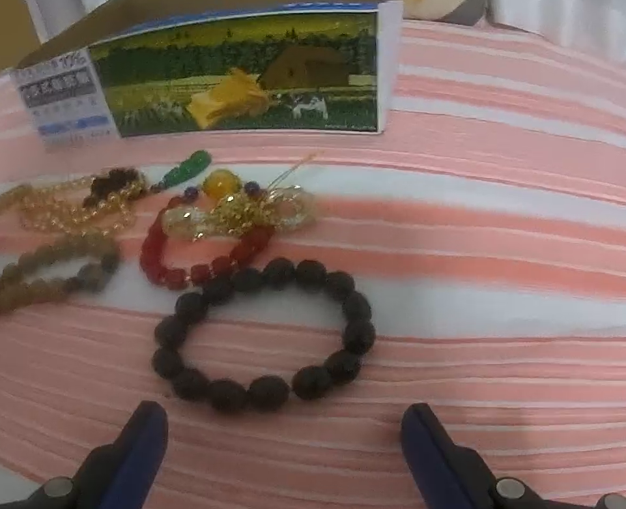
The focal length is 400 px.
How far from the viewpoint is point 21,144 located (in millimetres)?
298

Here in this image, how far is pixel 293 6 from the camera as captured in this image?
0.186 meters

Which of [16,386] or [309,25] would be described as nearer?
[16,386]

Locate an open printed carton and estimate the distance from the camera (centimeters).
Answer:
(223, 68), 21.9 centimeters

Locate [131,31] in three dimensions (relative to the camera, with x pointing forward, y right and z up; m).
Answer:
(0.201, -0.107, 0.141)

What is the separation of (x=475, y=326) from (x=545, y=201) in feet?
0.343

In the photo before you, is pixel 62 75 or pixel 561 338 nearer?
pixel 561 338

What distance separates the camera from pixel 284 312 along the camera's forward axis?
15.2 cm

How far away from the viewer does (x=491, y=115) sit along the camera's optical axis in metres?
0.268

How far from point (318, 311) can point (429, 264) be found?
0.053 meters

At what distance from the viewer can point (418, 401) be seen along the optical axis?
0.407ft

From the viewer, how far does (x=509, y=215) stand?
188 millimetres

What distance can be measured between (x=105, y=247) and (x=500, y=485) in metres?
0.187

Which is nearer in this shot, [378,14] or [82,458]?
[82,458]

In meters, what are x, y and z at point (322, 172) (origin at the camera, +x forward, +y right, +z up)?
(0.216, 0.005, 0.045)

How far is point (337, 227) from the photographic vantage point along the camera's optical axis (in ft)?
0.606

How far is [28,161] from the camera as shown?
26.9 centimetres

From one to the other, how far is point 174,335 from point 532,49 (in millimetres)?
533

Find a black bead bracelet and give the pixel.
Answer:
[265, 337]
